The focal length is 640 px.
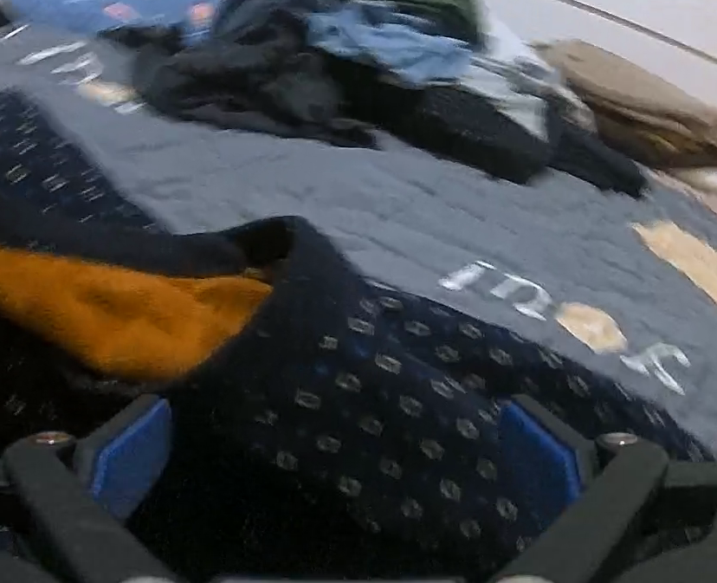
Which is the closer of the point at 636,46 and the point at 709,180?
the point at 709,180

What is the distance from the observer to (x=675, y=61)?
1.481m

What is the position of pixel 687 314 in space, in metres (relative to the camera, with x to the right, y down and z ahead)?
(0.322, 0.025, 0.575)

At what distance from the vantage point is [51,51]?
679mm

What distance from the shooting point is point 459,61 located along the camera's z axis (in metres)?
0.820

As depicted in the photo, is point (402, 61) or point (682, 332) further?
point (402, 61)

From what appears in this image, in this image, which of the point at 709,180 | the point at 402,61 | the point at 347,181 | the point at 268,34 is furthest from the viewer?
the point at 709,180

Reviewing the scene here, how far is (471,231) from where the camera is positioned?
1.924 ft

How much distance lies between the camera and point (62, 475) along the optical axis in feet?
0.267

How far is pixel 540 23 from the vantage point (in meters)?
1.643

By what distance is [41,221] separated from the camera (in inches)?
6.99

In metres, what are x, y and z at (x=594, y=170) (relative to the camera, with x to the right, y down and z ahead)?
(0.374, -0.187, 0.963)

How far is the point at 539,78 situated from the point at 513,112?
0.102 m

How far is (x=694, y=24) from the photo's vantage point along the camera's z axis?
4.725ft

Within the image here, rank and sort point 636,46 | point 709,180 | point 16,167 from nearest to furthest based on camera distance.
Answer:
point 16,167 < point 709,180 < point 636,46

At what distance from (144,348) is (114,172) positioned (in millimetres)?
329

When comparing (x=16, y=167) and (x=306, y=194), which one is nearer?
(x=16, y=167)

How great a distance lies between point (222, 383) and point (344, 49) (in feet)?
2.424

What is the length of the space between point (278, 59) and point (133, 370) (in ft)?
1.910

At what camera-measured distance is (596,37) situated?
1.573 meters

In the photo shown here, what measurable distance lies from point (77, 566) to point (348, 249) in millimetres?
415

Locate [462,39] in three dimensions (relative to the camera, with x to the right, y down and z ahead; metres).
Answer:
(0.169, -0.399, 0.969)

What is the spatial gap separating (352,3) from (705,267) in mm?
616
